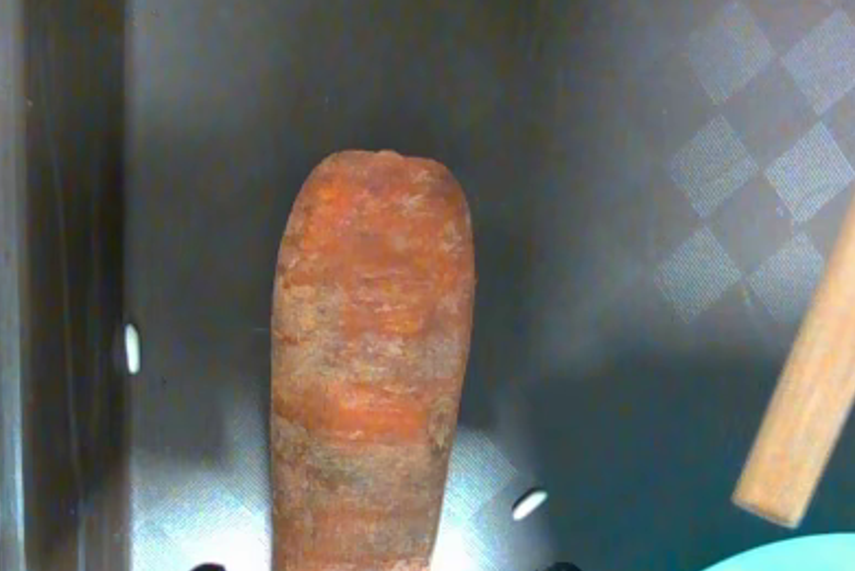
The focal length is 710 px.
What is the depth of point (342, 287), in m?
0.086
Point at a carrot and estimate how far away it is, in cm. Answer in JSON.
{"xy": [377, 270], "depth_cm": 8.5}
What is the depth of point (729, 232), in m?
0.117
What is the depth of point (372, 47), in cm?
10.6
